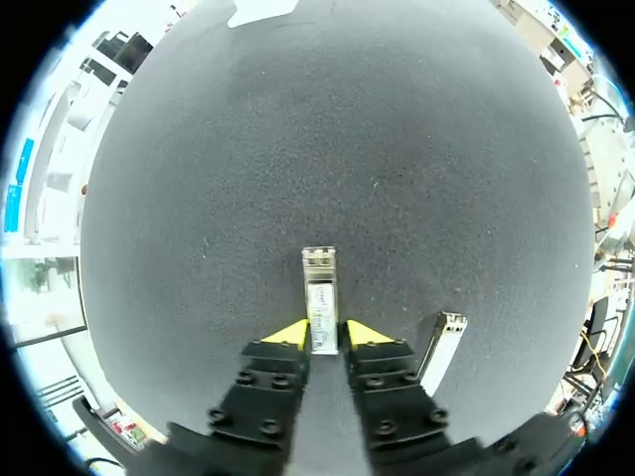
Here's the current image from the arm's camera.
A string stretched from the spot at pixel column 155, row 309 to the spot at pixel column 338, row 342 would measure 0.134 m.
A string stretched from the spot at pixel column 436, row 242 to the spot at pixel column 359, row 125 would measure 0.076 m.
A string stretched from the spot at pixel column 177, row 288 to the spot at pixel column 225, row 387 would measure 0.073 m.
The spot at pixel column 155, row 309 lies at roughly 0.115 m from the camera.
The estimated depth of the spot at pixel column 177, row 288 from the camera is 0.113 m.
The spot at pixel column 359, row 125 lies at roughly 0.103 m from the camera.
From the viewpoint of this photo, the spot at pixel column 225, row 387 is 0.104 m away.
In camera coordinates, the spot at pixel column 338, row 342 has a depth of 0.104 m.
